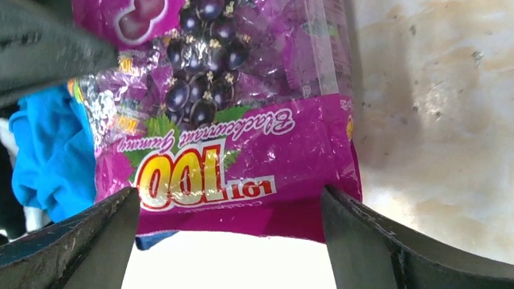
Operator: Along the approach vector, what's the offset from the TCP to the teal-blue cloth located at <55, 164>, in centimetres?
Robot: 10.4 centimetres
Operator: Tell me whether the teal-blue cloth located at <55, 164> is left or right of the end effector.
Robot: left
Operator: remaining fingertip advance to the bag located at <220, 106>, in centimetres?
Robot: 3.2 centimetres
